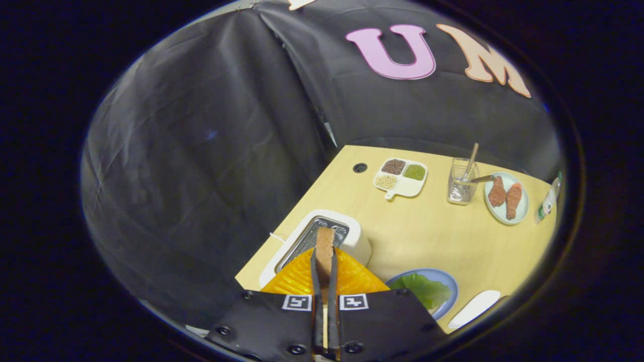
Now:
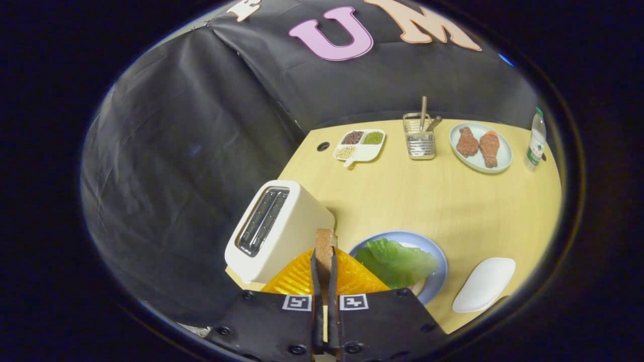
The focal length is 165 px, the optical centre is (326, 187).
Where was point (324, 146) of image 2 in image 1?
[361, 167]
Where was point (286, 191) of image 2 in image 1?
[342, 226]
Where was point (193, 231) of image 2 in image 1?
[204, 231]
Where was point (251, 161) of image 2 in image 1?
[280, 167]
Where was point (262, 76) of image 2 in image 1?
[307, 77]
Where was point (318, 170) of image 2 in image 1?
[355, 194]
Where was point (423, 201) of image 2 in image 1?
[452, 244]
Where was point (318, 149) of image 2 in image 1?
[354, 169]
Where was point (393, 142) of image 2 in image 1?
[434, 180]
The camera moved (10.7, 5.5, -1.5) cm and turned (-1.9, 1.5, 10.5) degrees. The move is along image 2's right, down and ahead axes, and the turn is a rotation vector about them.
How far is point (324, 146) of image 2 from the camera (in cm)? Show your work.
Match in image 1: (361, 167)
Lens distortion: too large to triangulate
Estimated depth ≈ 63.3 cm
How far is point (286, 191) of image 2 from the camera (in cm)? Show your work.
Match in image 1: (342, 226)
Lens distortion: too large to triangulate
Estimated depth ≈ 28.9 cm
